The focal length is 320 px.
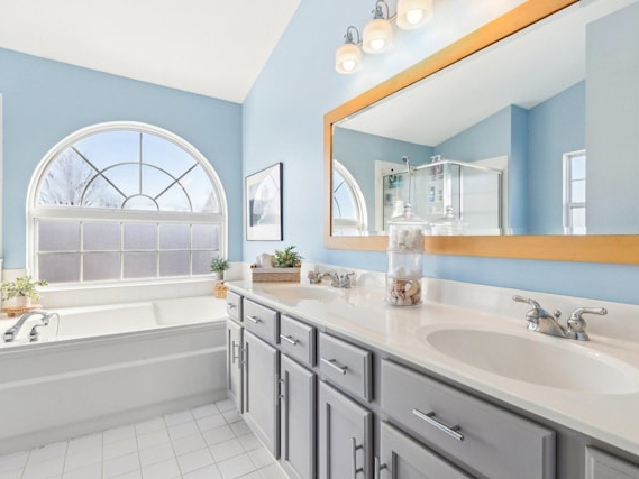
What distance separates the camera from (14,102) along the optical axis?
104 inches

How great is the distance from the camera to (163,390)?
220 centimetres

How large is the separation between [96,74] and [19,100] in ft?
1.98

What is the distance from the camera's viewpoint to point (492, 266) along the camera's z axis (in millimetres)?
1211

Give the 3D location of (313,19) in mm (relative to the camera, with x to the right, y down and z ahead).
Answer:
(-37, -1563, 2301)

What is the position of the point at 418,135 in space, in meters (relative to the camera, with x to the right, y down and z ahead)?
(0.46, -0.48, 1.49)

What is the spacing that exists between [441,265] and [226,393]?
1.88 meters

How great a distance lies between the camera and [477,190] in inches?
48.4

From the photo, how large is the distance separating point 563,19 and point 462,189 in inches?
23.6

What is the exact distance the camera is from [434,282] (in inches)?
54.6

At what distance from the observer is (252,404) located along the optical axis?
1799 millimetres

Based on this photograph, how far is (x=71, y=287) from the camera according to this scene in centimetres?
291

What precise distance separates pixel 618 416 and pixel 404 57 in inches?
62.1

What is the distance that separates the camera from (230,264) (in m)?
3.57

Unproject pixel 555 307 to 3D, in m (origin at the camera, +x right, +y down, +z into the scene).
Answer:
(0.74, 0.22, 1.00)

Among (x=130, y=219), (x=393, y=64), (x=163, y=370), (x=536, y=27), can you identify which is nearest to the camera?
(x=536, y=27)

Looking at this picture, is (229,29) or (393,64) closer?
(393,64)

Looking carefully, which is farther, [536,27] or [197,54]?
[197,54]

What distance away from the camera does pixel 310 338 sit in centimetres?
123

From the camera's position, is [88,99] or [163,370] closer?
[163,370]

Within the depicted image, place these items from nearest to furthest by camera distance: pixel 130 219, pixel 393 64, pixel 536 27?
pixel 536 27, pixel 393 64, pixel 130 219

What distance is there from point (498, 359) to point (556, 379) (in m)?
0.15

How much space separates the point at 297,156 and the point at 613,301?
6.86 feet
